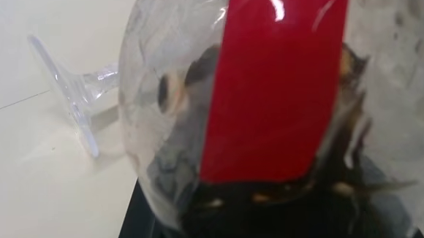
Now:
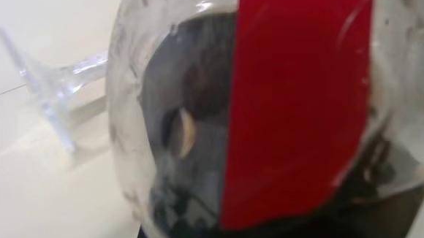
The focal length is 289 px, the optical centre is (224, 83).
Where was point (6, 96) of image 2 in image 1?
[33, 102]
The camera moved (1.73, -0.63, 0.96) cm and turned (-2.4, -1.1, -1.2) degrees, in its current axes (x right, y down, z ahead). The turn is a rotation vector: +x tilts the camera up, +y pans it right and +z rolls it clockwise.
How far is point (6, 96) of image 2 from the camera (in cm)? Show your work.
Match in image 1: (33, 102)
Lens distortion: small
Without the rotation = (33, 102) rotated by (2.4, 1.1, 1.2) degrees = (41, 86)
Parallax in x = 41 - 6 = 35 px
Pixels from centre = 41 - 224 = -183 px
Depth = (focal length · move right - pixels from centre · move ahead) / parallax = (289 · 1.73 - (-183) · 0.96) / 35 = (499.97 - (-175.68)) / 35 = 675.65 / 35 = 19.3 cm
